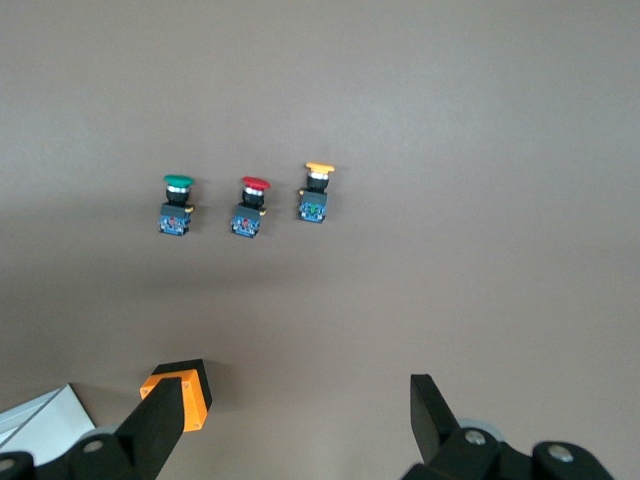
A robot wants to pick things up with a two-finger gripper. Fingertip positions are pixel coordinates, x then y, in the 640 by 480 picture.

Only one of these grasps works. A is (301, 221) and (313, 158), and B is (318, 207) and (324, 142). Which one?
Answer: A

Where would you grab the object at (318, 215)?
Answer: [[294, 188], [334, 195]]

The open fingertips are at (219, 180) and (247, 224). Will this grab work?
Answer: No

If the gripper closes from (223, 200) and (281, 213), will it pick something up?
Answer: Yes

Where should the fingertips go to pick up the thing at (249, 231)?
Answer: [[232, 201], [272, 212]]

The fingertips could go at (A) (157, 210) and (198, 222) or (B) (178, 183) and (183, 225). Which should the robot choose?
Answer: A

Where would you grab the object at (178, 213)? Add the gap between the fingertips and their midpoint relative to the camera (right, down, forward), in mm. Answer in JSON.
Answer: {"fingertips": [[159, 200], [202, 208]], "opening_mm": 59, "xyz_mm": [-195, -51, 533]}

